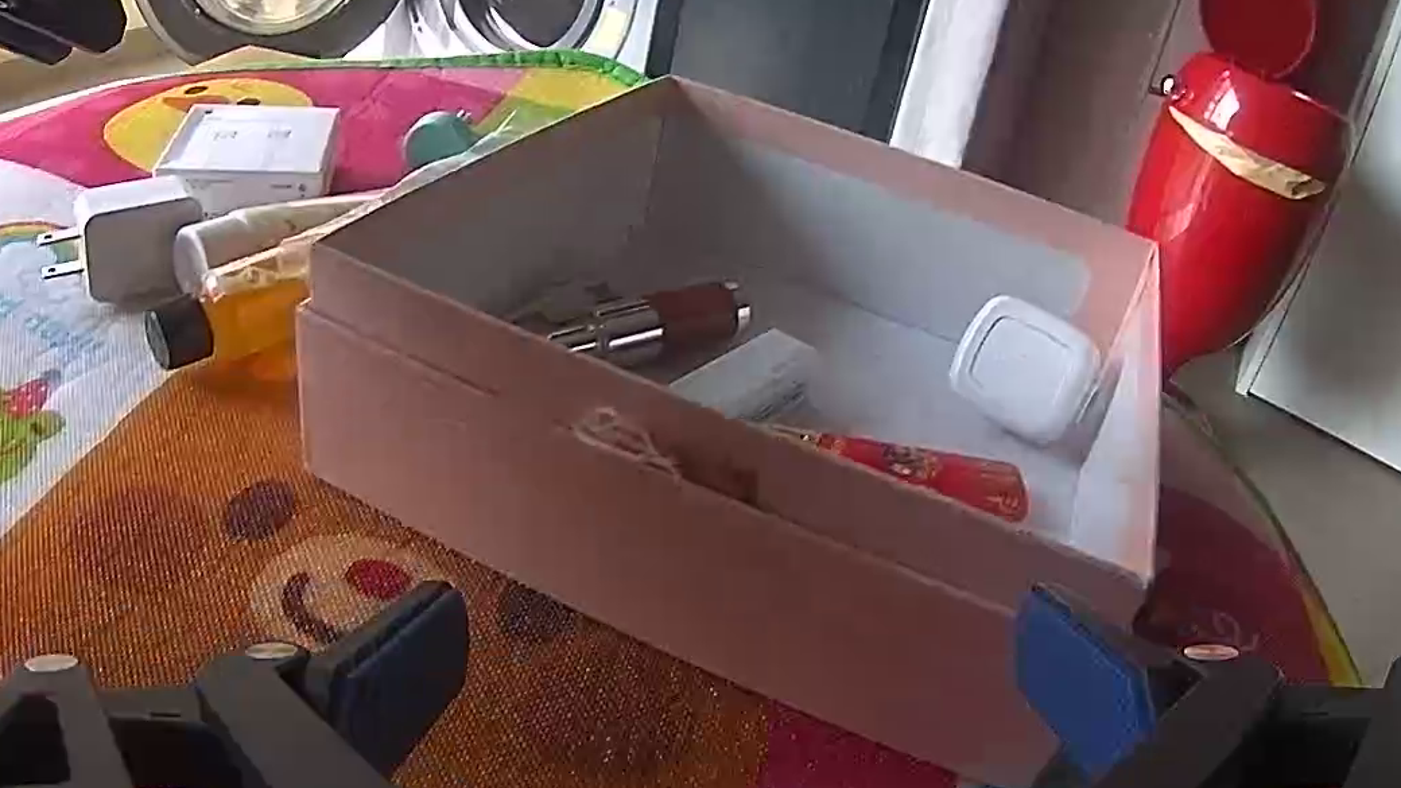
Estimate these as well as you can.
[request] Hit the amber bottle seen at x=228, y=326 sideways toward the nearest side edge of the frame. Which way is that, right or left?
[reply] left
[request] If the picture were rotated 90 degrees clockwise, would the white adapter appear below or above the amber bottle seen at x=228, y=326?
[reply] below
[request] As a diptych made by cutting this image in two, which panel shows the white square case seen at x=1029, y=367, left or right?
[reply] right
